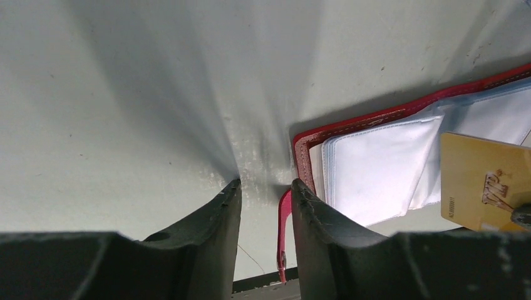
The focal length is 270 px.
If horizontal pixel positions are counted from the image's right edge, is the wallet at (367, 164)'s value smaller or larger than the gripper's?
smaller
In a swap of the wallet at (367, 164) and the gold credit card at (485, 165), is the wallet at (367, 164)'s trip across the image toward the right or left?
right
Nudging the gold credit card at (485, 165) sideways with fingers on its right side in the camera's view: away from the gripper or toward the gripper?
toward the gripper
